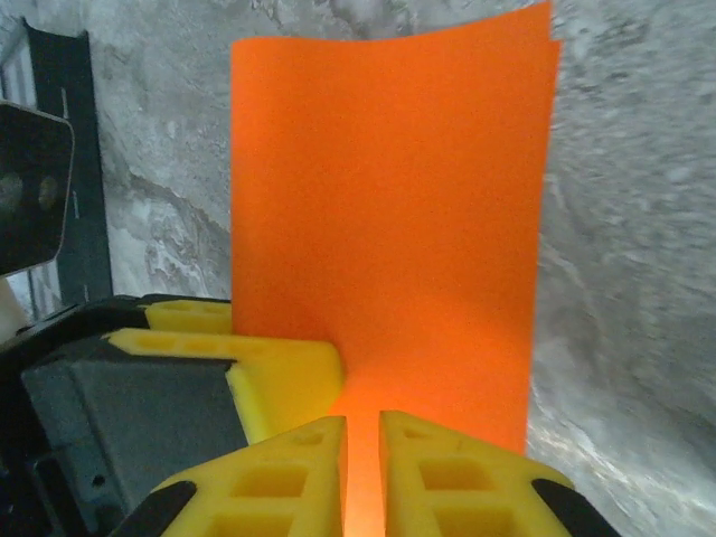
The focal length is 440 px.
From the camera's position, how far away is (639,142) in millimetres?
87

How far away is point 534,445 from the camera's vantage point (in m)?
0.112

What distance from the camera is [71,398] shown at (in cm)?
10.1

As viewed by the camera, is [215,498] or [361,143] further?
[361,143]

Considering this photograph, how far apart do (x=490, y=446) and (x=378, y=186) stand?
0.247ft

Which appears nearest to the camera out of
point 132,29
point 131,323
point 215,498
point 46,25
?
point 215,498

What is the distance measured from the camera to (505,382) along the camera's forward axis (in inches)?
4.49

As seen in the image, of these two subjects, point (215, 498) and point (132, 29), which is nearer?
point (215, 498)

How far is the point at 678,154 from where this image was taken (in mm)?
82

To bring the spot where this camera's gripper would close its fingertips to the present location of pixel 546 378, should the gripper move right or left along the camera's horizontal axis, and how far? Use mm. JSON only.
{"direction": "right", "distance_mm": 45}

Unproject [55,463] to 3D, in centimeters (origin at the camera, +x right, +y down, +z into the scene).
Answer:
(-7.4, 4.7, 10.5)

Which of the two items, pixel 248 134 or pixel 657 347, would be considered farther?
pixel 248 134

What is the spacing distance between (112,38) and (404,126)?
0.297 meters

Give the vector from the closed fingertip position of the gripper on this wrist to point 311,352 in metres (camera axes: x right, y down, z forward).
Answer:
(-0.015, -0.012, 0.031)

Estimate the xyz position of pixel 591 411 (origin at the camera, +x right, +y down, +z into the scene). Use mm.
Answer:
(54, 33, 100)

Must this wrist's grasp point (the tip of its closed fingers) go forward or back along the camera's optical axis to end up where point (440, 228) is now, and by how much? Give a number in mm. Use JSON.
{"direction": "forward", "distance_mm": 24}

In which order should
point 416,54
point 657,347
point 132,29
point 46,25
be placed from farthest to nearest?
point 46,25 → point 132,29 → point 416,54 → point 657,347

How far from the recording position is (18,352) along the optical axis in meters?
0.107

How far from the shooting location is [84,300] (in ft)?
1.237

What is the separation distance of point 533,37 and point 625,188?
1.59 inches

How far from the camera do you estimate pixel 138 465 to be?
10.3 cm

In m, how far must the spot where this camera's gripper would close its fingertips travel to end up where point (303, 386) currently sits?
0.031

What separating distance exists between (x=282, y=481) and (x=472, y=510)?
3.1cm

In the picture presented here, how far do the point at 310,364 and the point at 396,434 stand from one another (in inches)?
1.91

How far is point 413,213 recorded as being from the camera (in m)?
0.120

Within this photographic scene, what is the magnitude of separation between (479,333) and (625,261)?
3.9cm

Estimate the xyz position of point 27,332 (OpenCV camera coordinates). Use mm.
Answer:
(-93, 18, 121)
